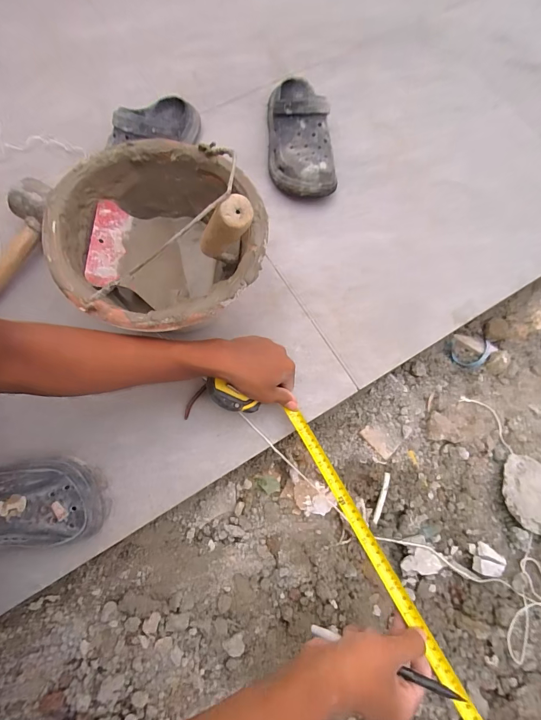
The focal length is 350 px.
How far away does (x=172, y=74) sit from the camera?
0.657 m

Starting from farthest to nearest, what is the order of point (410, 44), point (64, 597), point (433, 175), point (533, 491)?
1. point (410, 44)
2. point (433, 175)
3. point (533, 491)
4. point (64, 597)

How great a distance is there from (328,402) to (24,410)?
42.6cm

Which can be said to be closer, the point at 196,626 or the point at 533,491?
the point at 196,626

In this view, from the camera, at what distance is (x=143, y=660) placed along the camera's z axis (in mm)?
453

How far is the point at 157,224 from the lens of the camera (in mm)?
491

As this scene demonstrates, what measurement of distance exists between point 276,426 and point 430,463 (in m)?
0.251

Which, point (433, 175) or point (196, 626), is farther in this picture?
point (433, 175)

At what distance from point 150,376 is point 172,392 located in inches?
4.89

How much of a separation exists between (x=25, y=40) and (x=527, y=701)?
134.5 cm

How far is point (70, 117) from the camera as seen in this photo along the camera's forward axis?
0.660m

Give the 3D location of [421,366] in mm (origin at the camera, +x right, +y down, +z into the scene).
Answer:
(241, 10, 564)

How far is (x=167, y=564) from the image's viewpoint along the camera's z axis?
48.3 cm

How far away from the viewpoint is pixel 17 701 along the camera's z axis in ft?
1.451

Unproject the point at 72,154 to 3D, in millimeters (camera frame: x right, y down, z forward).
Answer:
(-339, -353, 605)

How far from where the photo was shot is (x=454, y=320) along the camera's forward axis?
54.7 centimetres

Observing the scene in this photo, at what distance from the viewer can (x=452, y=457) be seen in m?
0.542

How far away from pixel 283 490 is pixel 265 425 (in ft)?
0.346

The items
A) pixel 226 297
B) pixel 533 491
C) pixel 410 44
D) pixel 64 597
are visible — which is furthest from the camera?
pixel 410 44

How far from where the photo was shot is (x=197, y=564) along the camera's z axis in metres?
0.485

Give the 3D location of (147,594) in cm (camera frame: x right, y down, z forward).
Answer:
(-16.3, 31.3, 47.0)

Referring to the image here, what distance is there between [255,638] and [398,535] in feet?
0.790

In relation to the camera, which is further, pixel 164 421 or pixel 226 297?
pixel 164 421
